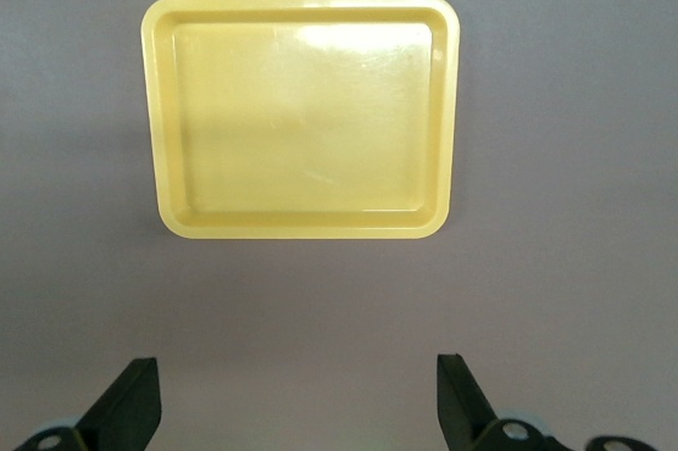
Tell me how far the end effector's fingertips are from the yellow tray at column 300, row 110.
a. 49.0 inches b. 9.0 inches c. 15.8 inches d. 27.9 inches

c

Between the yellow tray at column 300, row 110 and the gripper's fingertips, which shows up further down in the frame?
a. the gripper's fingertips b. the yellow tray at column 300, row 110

a

